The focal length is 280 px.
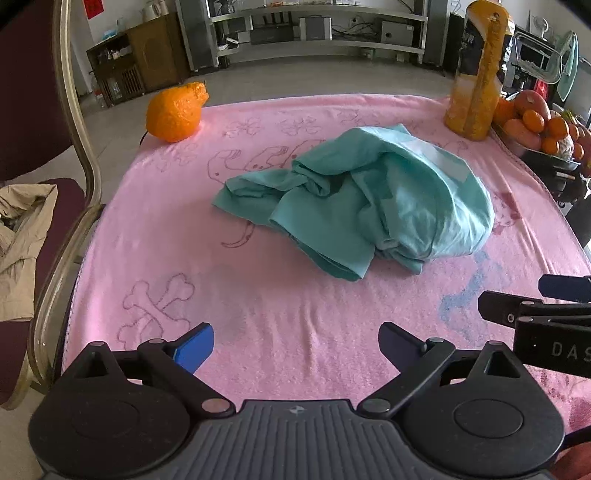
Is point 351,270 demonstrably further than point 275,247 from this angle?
No

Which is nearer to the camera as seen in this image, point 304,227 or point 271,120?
point 304,227

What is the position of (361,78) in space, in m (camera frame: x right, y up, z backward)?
(0.415, 1.200, -1.484)

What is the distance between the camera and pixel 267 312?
23.0cm

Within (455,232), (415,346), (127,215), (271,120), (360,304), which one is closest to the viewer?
(415,346)

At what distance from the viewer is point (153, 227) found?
0.965ft

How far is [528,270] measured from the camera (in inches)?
9.20

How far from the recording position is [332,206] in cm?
25.2

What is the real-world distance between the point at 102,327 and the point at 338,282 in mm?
241

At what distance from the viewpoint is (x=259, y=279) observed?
0.25 metres

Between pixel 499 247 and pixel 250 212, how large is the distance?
0.938ft

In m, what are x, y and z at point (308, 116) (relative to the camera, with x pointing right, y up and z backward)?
(0.017, 0.244, -0.417)

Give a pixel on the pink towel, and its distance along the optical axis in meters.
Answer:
(281,355), 0.209 meters

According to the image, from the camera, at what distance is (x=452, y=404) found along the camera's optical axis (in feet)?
0.18

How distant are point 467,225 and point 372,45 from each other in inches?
83.00

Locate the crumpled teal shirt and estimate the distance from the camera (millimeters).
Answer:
(368, 199), 233 millimeters

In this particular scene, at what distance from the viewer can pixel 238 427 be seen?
0.05 meters

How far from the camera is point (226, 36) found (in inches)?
59.94

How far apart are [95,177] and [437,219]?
480mm
